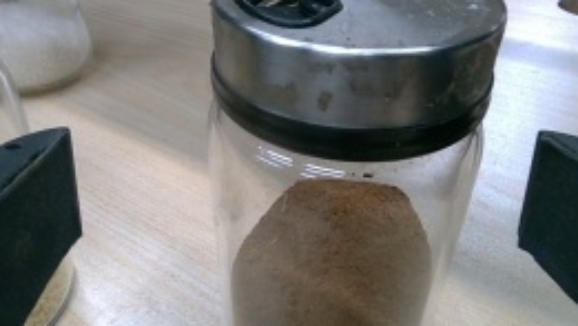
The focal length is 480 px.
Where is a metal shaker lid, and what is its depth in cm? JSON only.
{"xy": [357, 34], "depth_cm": 7.6}
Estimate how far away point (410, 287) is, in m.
0.102
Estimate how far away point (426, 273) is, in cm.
10.2
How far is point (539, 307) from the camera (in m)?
0.156
